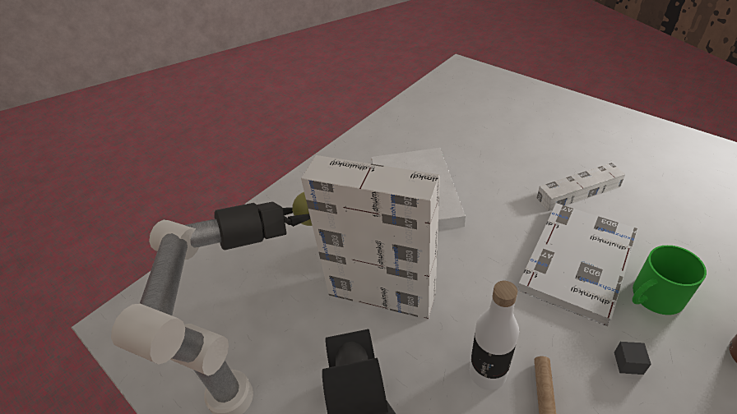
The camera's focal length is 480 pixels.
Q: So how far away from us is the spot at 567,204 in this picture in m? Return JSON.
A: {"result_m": 1.027}
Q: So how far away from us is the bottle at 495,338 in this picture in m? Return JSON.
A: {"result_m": 0.658}
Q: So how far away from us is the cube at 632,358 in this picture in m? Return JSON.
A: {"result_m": 0.740}
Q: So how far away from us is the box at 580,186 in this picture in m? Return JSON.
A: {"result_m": 1.011}
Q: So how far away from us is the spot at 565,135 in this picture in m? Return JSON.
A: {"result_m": 1.195}
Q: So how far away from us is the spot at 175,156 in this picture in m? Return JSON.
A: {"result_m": 2.473}
